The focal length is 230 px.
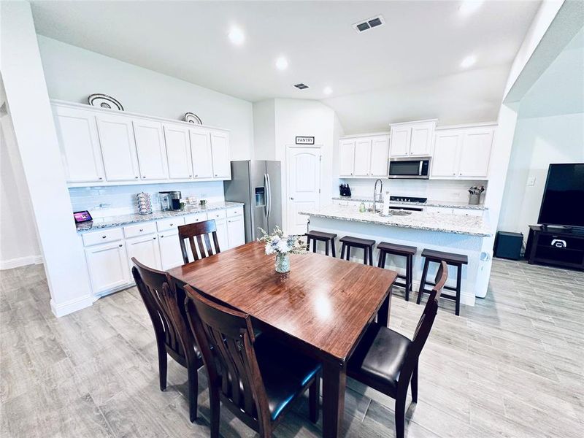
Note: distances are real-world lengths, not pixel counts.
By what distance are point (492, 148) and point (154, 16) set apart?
208 inches

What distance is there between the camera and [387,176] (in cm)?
518

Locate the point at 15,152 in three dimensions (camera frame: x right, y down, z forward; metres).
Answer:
(-4.47, -1.07, 3.76)

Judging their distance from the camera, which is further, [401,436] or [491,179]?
[491,179]

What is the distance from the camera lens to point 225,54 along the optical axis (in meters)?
3.09

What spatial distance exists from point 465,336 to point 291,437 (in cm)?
187

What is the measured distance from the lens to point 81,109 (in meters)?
2.73

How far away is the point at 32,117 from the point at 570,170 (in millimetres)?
6998

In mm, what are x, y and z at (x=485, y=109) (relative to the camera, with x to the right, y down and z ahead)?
(3503, -1993, 4223)

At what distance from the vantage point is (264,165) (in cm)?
459

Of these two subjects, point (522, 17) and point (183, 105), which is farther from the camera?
point (183, 105)

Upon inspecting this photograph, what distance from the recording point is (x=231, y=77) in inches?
151

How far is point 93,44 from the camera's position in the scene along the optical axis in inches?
113

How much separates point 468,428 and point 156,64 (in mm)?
5079

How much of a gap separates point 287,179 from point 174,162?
2342 mm

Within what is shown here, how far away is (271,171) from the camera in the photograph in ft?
15.4

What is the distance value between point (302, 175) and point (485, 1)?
367cm

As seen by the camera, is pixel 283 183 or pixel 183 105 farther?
pixel 283 183

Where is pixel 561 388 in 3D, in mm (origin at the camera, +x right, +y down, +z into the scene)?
(1976, 1243, 1705)

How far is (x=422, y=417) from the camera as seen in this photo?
150 cm

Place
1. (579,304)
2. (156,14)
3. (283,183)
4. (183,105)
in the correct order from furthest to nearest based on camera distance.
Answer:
1. (283,183)
2. (183,105)
3. (579,304)
4. (156,14)

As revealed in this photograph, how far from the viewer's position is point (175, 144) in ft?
12.1

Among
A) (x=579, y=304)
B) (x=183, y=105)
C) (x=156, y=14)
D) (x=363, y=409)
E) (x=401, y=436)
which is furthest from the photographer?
(x=183, y=105)
